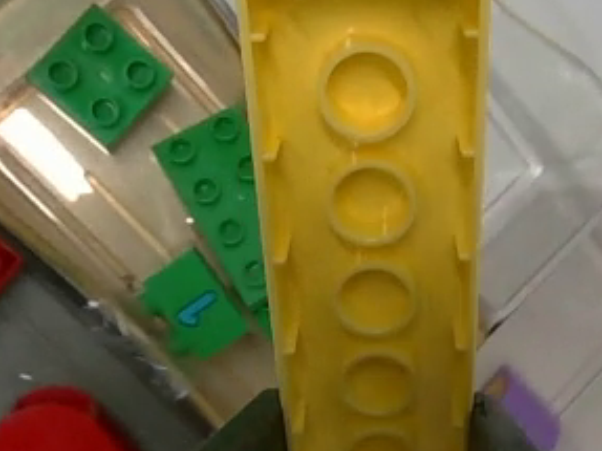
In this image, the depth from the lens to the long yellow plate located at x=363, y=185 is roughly 125 millimetres.
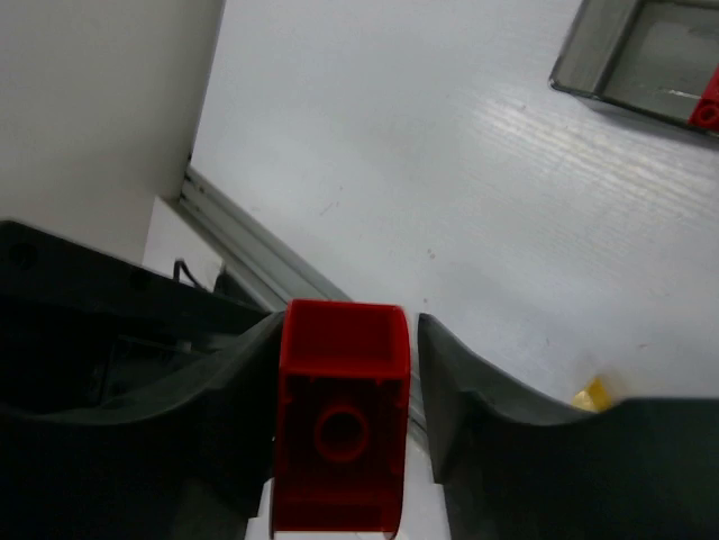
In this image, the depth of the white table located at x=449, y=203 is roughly 357 millimetres.
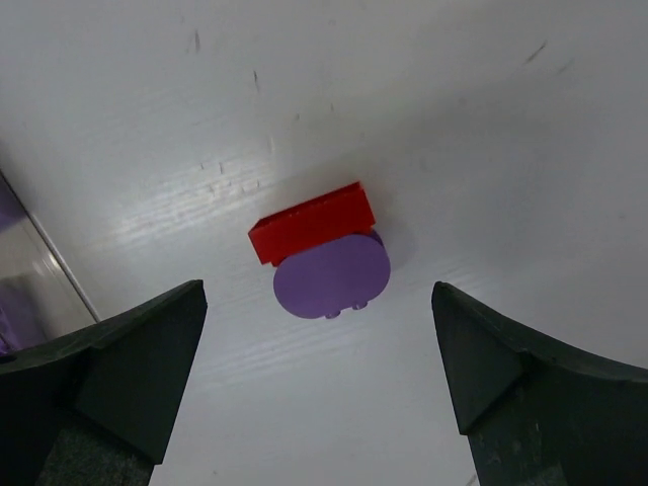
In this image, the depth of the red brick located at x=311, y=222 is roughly 203 millimetres.
